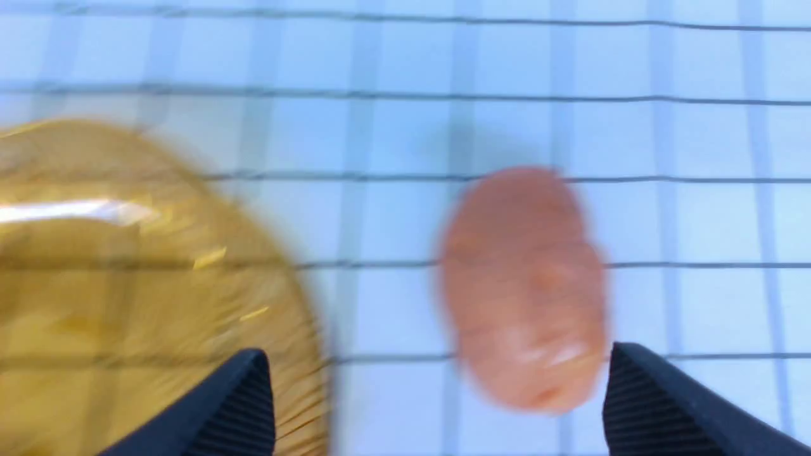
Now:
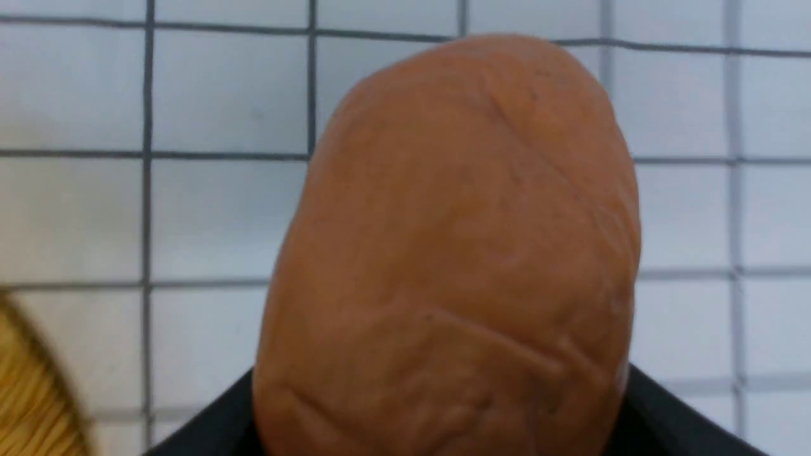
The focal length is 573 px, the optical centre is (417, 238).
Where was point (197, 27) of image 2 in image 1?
[376, 96]
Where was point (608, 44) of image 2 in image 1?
[661, 98]
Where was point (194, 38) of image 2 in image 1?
[373, 103]
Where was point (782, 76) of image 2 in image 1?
[799, 118]
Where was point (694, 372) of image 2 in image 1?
[741, 341]
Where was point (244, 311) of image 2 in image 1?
[405, 286]
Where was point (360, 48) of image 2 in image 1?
[483, 106]
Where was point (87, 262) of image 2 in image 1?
[303, 250]
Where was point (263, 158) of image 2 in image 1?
[418, 181]
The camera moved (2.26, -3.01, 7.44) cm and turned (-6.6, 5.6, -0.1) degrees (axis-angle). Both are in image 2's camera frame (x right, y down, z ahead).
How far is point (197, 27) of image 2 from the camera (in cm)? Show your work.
Same point in image 1: (376, 96)
Lens distortion: small
Without the rotation = (376, 96) rotated by (6.6, -5.6, 0.1) degrees = (317, 21)
Shift in x = 317 - 197 = 120 px
Pixels from centre = 317 - 417 = -100 px
Depth = (focal length * move right - pixels from centre * move ahead) / shift = (573 * 2.26 - (-100) * 7.44) / 120 = (1294.98 - (-744)) / 120 = 2038.98 / 120 = 17.0 cm
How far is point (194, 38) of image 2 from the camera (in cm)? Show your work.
Same point in image 1: (373, 103)
Lens distortion: small
Without the rotation = (373, 103) rotated by (6.6, -5.6, 0.1) degrees = (314, 29)
Shift in x = 314 - 194 = 120 px
Pixels from centre = 314 - 417 = -103 px
Depth = (focal length * move right - pixels from centre * move ahead) / shift = (573 * 2.26 - (-103) * 7.44) / 120 = (1294.98 - (-766.32)) / 120 = 2061.3 / 120 = 17.2 cm
